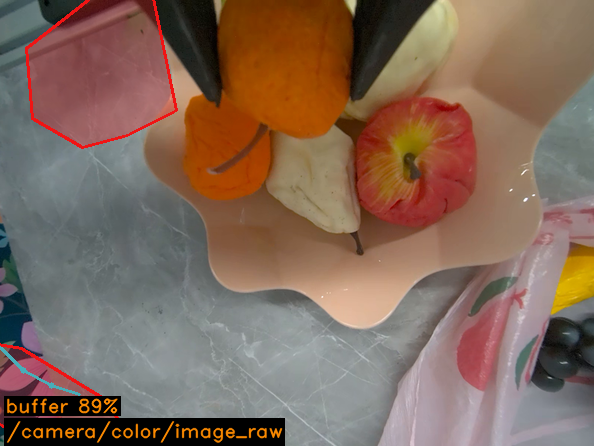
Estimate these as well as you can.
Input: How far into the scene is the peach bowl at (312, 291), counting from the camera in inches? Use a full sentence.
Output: From where the picture was taken, the peach bowl at (312, 291) is about 7 in away.
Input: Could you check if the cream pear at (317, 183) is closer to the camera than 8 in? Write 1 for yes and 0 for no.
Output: 1
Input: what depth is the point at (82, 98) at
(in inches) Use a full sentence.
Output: The z-distance from the camera to the point at (82, 98) is 10 in.
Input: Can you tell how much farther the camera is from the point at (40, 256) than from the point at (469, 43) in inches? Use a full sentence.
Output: The point at (40, 256) is farther from the camera than the point at (469, 43) by 5 in.
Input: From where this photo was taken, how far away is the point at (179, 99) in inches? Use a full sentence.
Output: The point at (179, 99) lies at roughly 7 in from the camera.
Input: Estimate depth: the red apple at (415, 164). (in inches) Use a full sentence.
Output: Measured from the camera, the red apple at (415, 164) is 5 in away.
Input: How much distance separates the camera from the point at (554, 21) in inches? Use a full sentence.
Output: From the viewpoint of this photo, the point at (554, 21) is 5 in away.
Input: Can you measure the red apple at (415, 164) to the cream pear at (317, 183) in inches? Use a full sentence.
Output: The vector from the red apple at (415, 164) to the cream pear at (317, 183) has a length of 2 in.
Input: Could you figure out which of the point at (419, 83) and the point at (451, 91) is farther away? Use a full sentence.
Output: In terms of distance to the camera, between the point at (419, 83) and the point at (451, 91) the larger belongs to the point at (451, 91).
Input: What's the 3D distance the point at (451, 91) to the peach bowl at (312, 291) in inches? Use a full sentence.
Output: The segment joining the point at (451, 91) and the peach bowl at (312, 291) has a length of 6 in.
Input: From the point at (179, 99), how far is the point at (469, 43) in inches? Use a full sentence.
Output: The vector from the point at (179, 99) to the point at (469, 43) has a length of 8 in.
